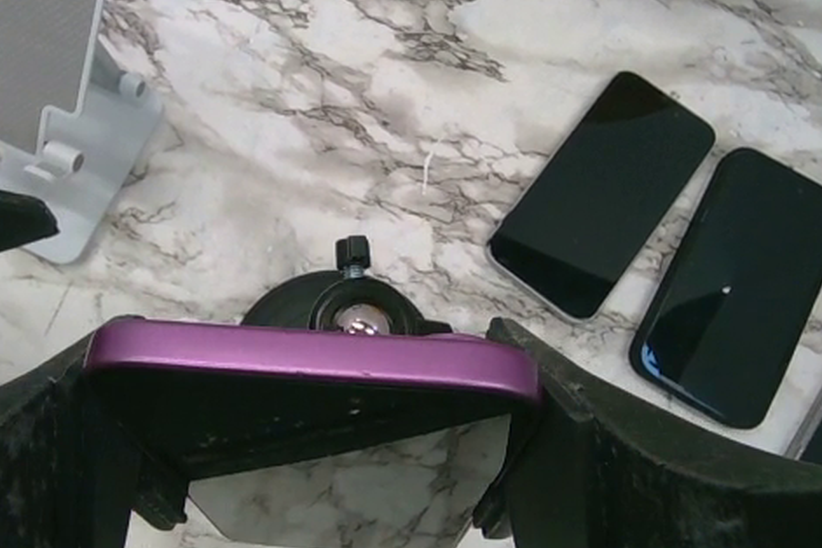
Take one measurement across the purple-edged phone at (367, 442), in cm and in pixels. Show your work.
Actual span: about 6.8 cm
Endpoints: (131, 431), (506, 449)
Apparent span = sqrt((506 - 131)^2 + (449 - 431)^2) = 375 px
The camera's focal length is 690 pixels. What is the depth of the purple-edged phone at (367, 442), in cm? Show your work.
Distance from the camera = focal length * actual span / apparent span = 690 * 6.8 / 375 = 12.5 cm
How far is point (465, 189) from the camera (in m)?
0.389
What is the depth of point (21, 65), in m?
0.300
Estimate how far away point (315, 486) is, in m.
0.147
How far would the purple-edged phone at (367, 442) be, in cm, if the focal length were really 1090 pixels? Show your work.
Distance from the camera = focal length * actual span / apparent span = 1090 * 6.8 / 375 = 19.8 cm
